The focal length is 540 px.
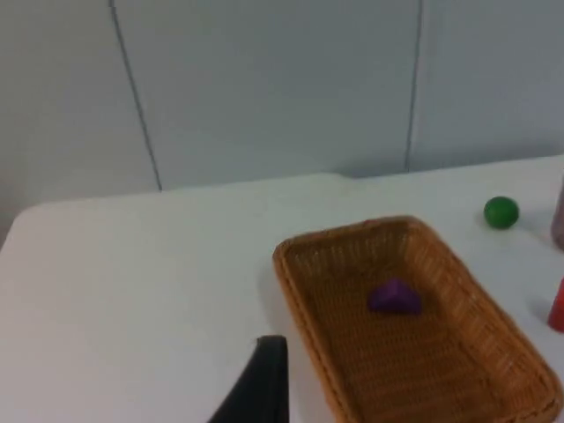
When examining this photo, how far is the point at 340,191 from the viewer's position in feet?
2.782

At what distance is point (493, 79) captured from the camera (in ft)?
2.725

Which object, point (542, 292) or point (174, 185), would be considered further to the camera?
point (174, 185)

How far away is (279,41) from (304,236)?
0.284 meters

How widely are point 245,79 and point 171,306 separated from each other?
0.339 m

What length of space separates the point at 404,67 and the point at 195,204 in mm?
375

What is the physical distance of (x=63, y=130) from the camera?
2.610 ft

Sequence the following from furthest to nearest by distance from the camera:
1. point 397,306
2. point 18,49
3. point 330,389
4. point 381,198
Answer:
point 381,198 > point 18,49 > point 397,306 > point 330,389

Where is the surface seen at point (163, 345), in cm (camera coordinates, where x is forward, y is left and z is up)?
(61.4, 13.8, -14.0)

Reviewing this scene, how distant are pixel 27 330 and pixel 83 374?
0.365 ft

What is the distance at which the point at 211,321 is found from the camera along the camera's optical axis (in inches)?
25.14

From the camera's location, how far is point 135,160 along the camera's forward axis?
2.761 feet

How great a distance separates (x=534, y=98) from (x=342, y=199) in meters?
0.347

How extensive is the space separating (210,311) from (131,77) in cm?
34.9

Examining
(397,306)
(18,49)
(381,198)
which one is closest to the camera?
(397,306)

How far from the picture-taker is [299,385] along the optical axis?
56.0 cm

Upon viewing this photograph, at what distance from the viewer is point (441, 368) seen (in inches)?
21.97

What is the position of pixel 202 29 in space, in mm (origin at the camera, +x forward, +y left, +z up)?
(728, 111, 257)

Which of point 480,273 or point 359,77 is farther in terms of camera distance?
point 359,77

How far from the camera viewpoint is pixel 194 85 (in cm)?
77.6

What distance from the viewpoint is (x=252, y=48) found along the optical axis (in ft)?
2.466

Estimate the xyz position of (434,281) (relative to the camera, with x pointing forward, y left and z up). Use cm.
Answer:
(63.4, -17.4, -7.1)

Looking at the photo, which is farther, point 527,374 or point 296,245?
point 296,245
